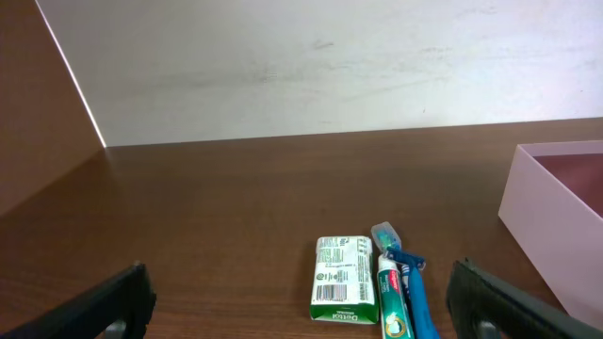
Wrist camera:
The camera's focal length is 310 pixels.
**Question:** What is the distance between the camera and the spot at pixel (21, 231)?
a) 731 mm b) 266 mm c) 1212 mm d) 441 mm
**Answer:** d

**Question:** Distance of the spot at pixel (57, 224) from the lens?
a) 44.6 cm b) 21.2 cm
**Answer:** a

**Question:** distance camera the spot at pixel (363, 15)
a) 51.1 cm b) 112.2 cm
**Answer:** a

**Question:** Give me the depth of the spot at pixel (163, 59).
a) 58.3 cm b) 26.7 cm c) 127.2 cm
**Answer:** a

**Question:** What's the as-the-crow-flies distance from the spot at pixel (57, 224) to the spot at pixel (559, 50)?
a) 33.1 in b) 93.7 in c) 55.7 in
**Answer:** a

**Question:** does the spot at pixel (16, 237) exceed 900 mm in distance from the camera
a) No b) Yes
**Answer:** a

